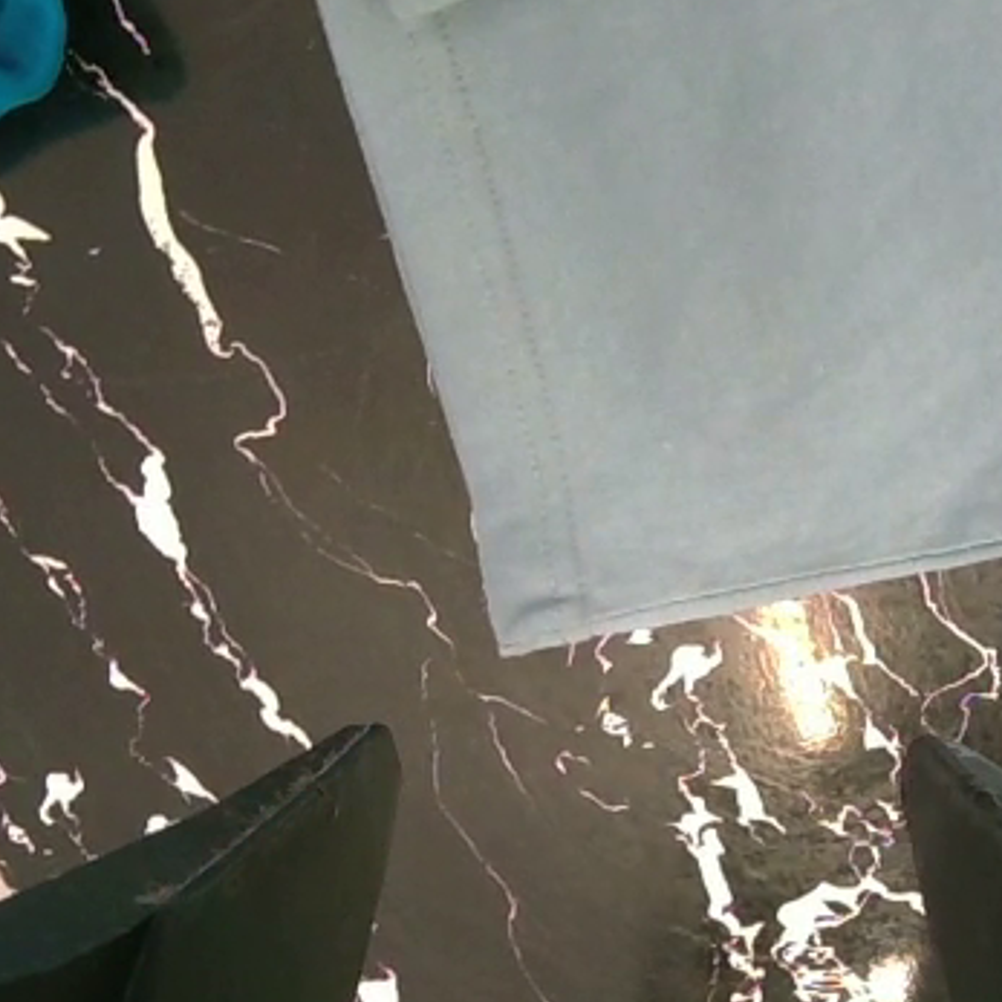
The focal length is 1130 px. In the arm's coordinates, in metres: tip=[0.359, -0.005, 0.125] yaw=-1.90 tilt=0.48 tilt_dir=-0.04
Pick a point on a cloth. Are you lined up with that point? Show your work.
Cloth: pixel (847, 246)
Spot straight below the gripper: (729, 500)
Error right in the image ≈ 0.022 m
Error up in the image ≈ 0.055 m
Image right, in the arm's axes = (cos(yaw), sin(yaw)) = (cos(-1.90), sin(-1.90)) = (-0.323, -0.946)
Image up, in the arm's axes = (-sin(yaw), cos(yaw)) = (0.946, -0.323)
Move = error right × image right + error up × image up = 0.022 × (-0.323, -0.946) + 0.055 × (0.946, -0.323) = (0.045, -0.039) m
New position = tip + move = (0.359, -0.005) + (0.045, -0.039) = (0.404, -0.044) m
Distance to move = √(0.045² + (-0.039)²) = 0.060 m
Lined up (within 0.02 m)? 0.060 ≥ 0.02, so no
